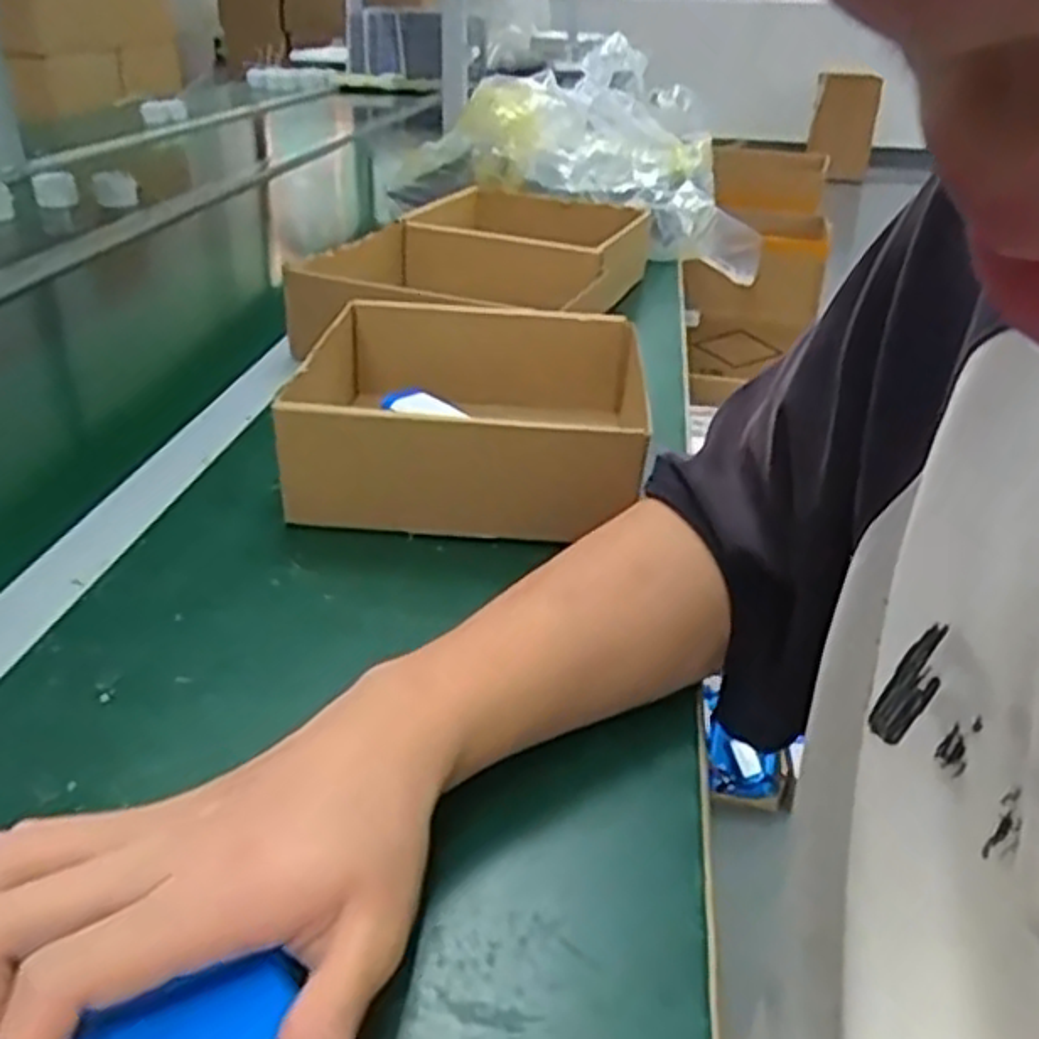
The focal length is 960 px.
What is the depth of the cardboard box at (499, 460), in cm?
60.3
